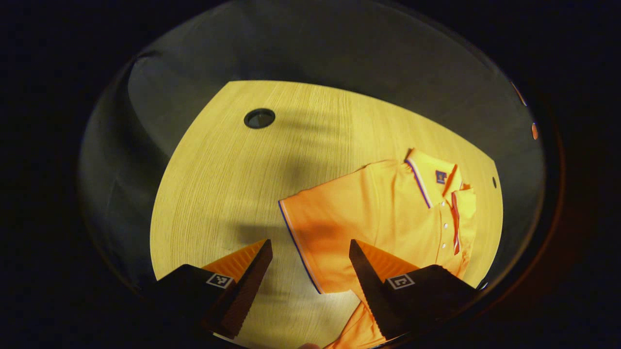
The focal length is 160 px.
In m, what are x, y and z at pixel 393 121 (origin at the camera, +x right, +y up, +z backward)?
(0.187, 0.144, -0.293)

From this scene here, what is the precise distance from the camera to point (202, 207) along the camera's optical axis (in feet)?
0.630

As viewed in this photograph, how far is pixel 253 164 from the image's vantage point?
0.224 metres

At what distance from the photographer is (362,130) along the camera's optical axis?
269 millimetres

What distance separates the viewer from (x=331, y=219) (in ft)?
0.645

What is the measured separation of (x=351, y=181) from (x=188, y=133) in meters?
0.329

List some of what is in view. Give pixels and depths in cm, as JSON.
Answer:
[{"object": "sleeve", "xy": [315, 232], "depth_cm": 18.8}]

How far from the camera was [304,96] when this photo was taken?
297 millimetres

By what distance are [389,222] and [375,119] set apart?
232 millimetres

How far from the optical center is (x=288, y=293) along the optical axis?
0.513 ft

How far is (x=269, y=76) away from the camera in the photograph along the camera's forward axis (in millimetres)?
292

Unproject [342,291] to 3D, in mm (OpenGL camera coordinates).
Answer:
(45, -177, -155)

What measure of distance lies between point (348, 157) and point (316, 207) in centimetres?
10.7

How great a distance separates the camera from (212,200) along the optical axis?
0.198 m

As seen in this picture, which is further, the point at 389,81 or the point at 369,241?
the point at 389,81

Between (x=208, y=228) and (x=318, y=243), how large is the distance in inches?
6.32

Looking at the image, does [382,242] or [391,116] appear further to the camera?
[391,116]
